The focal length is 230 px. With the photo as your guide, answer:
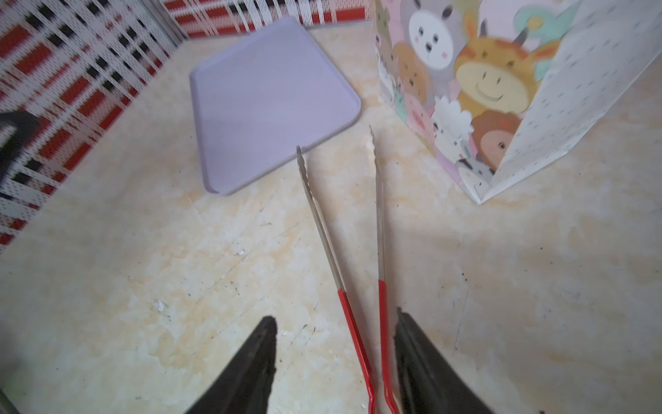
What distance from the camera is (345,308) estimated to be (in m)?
0.23

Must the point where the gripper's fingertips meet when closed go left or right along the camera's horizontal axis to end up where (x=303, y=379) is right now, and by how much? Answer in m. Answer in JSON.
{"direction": "left", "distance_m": 0.030}

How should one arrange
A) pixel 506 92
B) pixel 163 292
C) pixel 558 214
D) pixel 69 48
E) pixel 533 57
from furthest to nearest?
pixel 69 48 > pixel 163 292 > pixel 558 214 > pixel 506 92 > pixel 533 57

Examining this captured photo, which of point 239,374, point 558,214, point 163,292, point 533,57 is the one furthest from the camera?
point 163,292

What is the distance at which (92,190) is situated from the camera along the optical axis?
441 millimetres

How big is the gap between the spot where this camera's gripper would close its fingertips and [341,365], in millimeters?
153

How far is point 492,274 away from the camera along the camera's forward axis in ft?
0.72

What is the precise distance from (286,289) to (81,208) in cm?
45.1

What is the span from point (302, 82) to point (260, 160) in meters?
0.17

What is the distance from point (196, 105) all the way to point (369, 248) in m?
0.46

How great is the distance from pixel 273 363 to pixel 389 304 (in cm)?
16.6

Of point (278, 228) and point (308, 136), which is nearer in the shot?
point (278, 228)

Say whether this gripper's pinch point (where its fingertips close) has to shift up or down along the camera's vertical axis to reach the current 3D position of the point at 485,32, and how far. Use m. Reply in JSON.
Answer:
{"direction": "up", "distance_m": 0.151}

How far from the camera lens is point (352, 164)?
1.041ft

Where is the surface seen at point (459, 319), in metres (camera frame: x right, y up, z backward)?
(0.112, -0.100, -0.210)

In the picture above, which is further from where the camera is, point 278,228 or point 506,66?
point 278,228

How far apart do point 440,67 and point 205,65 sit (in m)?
0.56

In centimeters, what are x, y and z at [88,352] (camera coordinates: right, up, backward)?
(-30.8, -17.5, -28.8)

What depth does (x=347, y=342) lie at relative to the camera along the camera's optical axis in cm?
22.4

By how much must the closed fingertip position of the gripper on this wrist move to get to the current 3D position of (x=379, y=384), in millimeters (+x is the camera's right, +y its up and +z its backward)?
(39, -100, -109)

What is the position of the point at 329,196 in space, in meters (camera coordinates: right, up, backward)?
(-0.008, 0.007, -0.303)

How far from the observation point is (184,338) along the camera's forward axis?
266 millimetres

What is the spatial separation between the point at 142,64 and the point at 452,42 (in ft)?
2.64

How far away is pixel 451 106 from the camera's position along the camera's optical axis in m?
0.21

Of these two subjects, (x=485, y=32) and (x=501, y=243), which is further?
(x=501, y=243)

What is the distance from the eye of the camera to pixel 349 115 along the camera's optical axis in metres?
0.36

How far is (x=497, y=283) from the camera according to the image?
0.706ft
